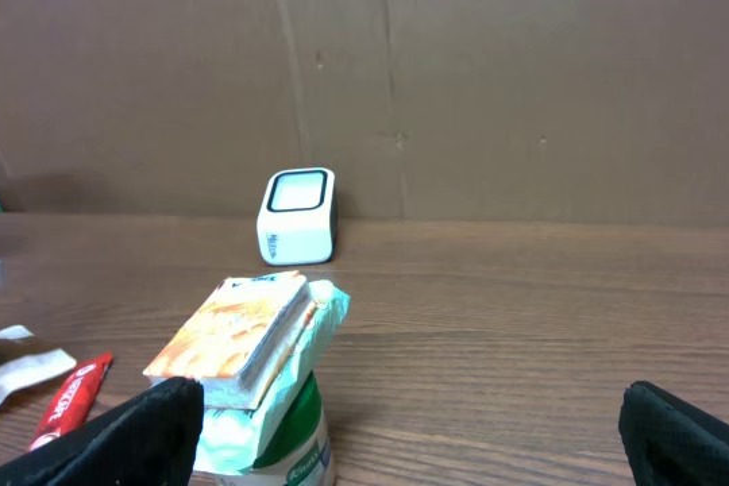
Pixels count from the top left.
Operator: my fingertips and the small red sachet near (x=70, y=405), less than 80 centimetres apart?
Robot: yes
